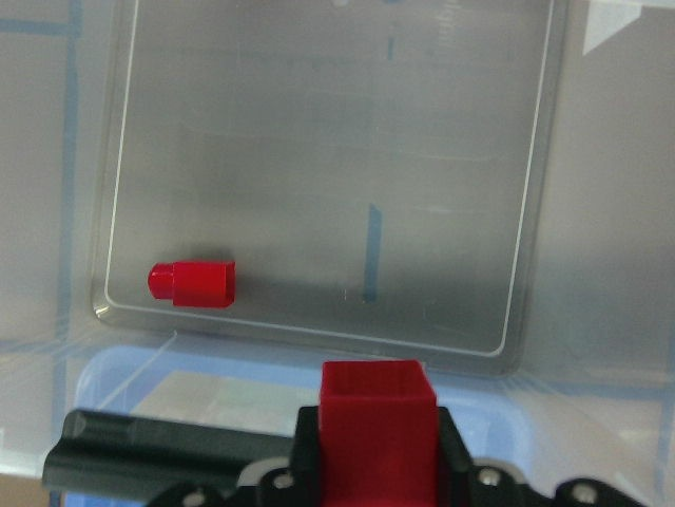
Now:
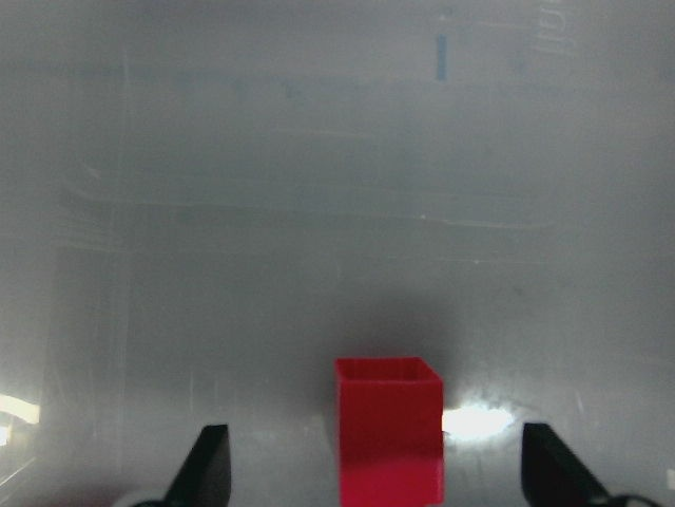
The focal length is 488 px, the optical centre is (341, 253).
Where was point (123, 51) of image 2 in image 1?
[236, 44]
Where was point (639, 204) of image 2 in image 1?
[490, 125]
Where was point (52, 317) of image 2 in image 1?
[199, 170]
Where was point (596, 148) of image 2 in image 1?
[468, 96]
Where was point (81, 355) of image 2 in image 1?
[212, 188]
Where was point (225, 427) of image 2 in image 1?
on the gripper
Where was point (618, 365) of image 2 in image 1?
[475, 208]
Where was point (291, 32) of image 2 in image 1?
[315, 35]
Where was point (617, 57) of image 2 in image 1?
[482, 48]
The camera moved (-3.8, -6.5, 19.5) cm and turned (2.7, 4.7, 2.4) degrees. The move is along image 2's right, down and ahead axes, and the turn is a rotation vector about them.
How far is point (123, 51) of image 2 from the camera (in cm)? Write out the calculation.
Match in image 1: (236, 44)
Lens distortion: small
Corrected for the turn = (236, 44) rotated by (-2.7, -4.7, -2.4) degrees = (187, 72)
Shift in x = 187 - 123 = 64 px
Pixels from centre = 187 - 341 = -154 px
Depth = (focal length * move right - pixels from centre * move ahead) / shift = (488 * (-3.8) - (-154) * 19.5) / 64 = (-1854.4 - (-3003)) / 64 = 1148.6 / 64 = 17.9 cm
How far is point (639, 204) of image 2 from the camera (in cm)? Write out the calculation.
Match in image 1: (490, 125)
Lens distortion: small
Corrected for the turn = (490, 125) rotated by (-2.7, -4.7, -2.4) degrees = (441, 147)
Shift in x = 441 - 639 = -198 px
Pixels from centre = 441 - 341 = 100 px
Depth = (focal length * move right - pixels from centre * move ahead) / shift = (488 * (-3.8) - 100 * 19.5) / (-198) = (-1854.4 - 1950) / (-198) = -3804.4 / (-198) = 19.2 cm
